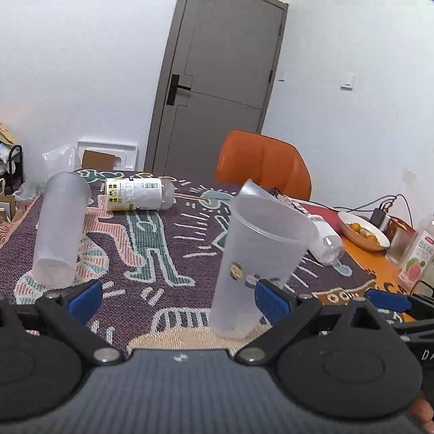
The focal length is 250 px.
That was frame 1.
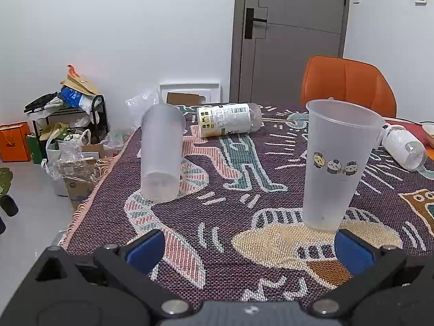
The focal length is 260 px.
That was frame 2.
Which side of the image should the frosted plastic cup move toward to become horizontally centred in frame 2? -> left
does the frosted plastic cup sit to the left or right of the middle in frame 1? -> left
